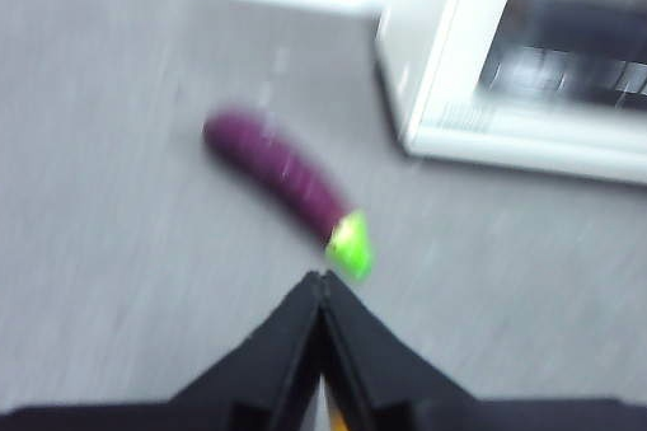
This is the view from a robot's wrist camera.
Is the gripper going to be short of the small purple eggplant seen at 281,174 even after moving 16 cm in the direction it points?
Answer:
yep
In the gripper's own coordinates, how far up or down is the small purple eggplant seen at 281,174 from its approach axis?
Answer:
6.2 cm down
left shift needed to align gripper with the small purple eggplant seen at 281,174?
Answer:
yep
